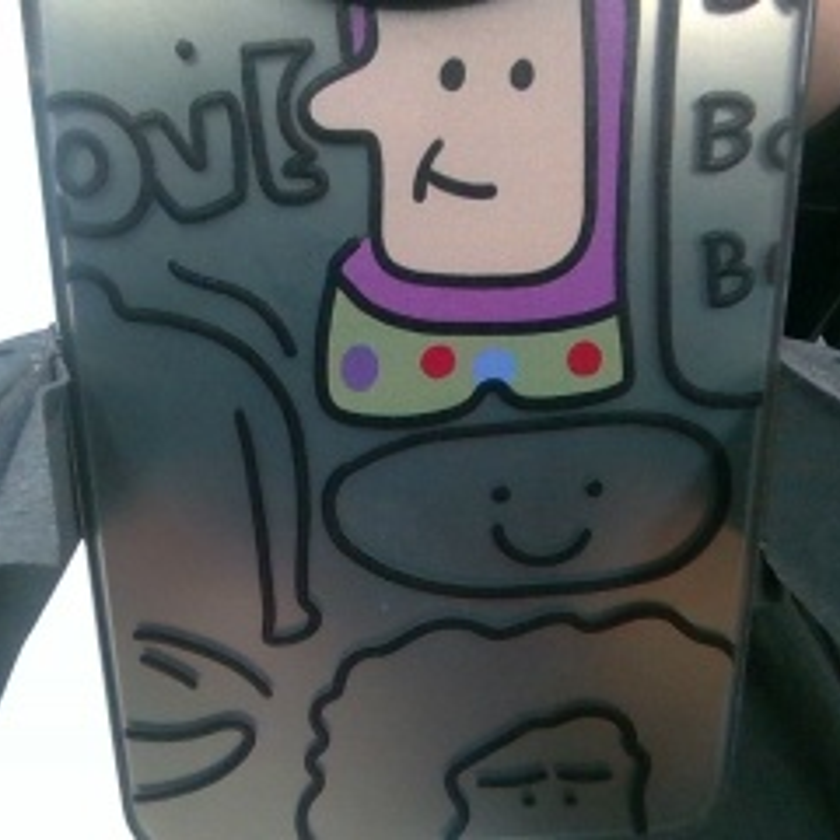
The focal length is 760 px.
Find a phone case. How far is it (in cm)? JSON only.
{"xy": [421, 211], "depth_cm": 7.3}
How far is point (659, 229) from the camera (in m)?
0.07
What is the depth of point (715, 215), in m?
0.07
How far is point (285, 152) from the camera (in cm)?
7.4
